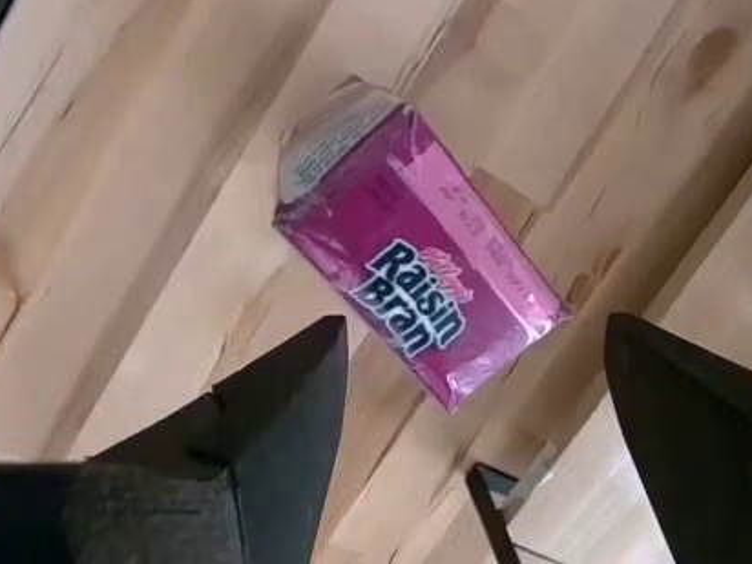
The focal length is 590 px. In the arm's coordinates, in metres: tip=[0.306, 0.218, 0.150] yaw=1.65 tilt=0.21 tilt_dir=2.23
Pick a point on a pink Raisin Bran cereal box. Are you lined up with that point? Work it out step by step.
Pink Raisin Bran cereal box: pixel (417, 280)
Where the gripper would land: (446, 281)
Offset right in the picture: about -0.008 m
Offset up in the picture: about 0.001 m
Picture right, in the arm's axes = (cos(yaw), sin(yaw)) = (cos(1.65), sin(1.65)) = (-0.079, 0.997)
Picture up, in the arm's axes = (-sin(yaw), cos(yaw)) = (-0.997, -0.079)
Move = offset right * picture right + offset up * picture up = -0.008 * (-0.079, 0.997) + 0.001 * (-0.997, -0.079) = (0.000, -0.008) m
Target = tip + move = (0.306, 0.218) + (0.000, -0.008) = (0.306, 0.210) m
Length of the move = sqrt(0.000^2 + (-0.008)^2) = 0.008 m
Lined up (within 0.02 m)? 0.008 < 0.02, so yes
